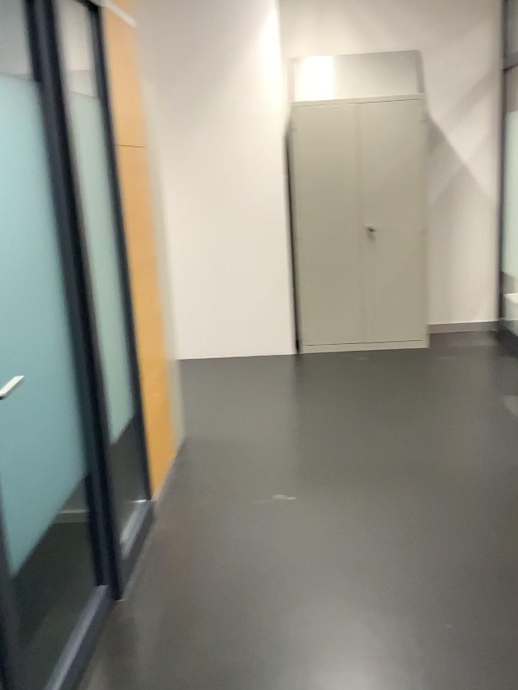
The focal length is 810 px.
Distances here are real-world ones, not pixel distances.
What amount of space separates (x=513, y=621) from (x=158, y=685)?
3.73 ft

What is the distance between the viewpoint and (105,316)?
9.36 feet

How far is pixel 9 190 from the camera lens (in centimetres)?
206

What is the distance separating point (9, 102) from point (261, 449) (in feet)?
8.22

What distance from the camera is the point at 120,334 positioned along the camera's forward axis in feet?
9.63

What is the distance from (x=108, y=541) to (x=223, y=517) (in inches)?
31.4

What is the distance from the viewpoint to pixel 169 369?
3916mm

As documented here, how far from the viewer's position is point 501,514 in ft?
11.0

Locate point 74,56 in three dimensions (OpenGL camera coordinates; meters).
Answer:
(-0.68, 1.06, -3.02)

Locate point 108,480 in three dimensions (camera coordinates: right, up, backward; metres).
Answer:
(-0.51, -0.46, -2.78)

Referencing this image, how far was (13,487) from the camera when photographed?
84.6 inches

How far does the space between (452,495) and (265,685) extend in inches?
59.7

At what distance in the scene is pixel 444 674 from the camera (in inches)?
91.8

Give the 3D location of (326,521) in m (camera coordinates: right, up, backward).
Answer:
(0.28, -0.74, -3.39)

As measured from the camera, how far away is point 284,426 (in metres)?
4.54

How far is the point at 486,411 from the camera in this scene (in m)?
4.66
